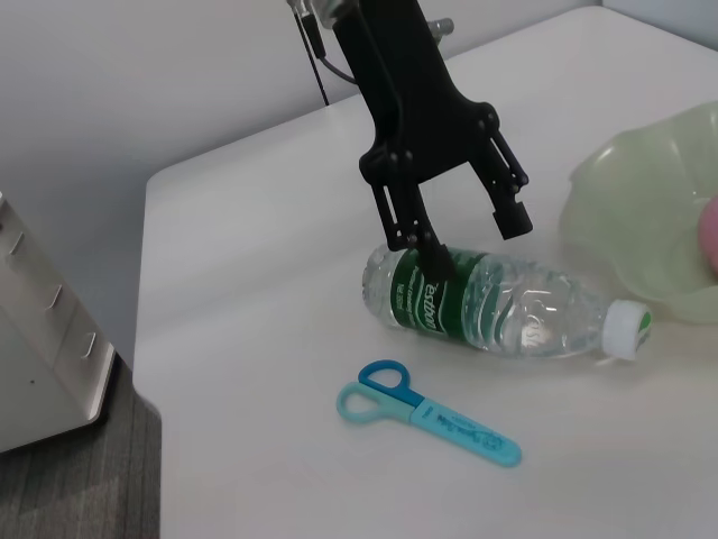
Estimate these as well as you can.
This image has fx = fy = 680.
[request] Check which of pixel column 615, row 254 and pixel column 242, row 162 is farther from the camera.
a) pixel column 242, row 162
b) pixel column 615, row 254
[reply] a
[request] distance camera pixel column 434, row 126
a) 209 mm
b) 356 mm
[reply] b
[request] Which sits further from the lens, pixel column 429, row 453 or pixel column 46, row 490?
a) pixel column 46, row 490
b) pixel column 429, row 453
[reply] a
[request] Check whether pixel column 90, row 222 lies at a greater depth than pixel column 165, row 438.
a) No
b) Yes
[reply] b
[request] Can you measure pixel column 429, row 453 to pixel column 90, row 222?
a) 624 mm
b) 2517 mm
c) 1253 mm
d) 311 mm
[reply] a
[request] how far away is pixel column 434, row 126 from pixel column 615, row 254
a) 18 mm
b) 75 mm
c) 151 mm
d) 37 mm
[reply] c
